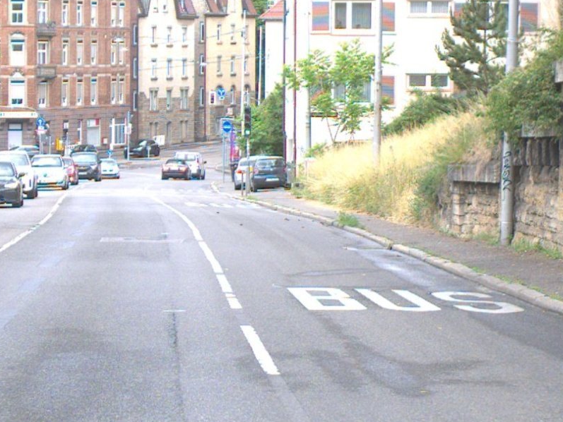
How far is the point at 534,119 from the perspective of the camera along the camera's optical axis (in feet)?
118

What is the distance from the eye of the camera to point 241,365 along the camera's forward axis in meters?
17.3

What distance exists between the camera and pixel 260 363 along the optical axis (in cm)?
1762

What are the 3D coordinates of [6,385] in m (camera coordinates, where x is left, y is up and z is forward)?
(1.79, -1.13, 15.69)

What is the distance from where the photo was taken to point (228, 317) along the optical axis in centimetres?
2279

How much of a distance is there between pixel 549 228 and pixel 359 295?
35.3ft

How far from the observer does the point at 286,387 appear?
1597 cm

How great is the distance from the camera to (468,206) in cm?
4424

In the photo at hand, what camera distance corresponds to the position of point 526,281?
28.3 meters

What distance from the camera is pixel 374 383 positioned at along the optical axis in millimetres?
16319

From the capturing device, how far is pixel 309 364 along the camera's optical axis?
1772 cm

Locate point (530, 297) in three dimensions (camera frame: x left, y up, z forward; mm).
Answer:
(-2669, -922, 26133)

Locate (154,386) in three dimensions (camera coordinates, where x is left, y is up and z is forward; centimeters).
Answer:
(83, -114, 1583)

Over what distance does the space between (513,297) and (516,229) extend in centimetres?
1297
